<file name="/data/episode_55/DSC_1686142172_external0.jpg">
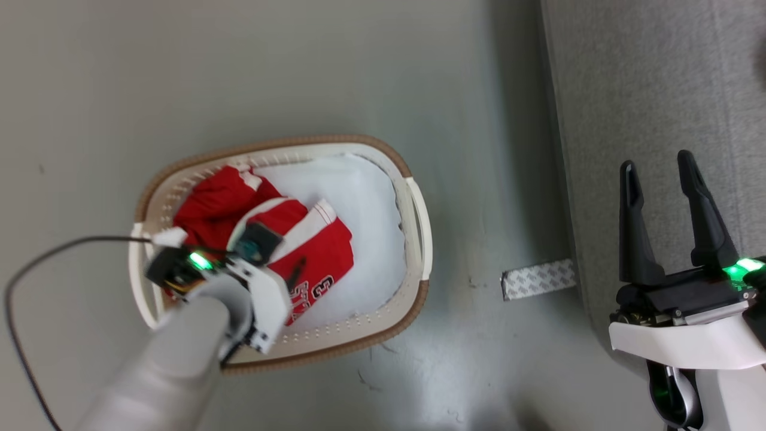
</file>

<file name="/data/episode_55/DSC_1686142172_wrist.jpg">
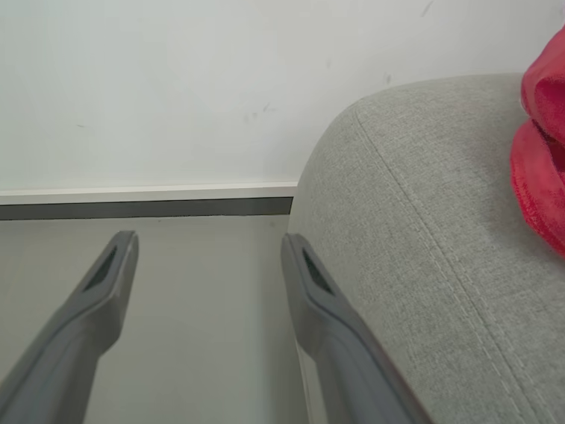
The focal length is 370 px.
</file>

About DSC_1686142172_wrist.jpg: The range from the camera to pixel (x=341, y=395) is 0.068m.
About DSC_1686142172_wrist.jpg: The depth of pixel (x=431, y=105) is 0.285m.
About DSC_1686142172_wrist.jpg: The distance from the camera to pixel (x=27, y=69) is 0.480m.
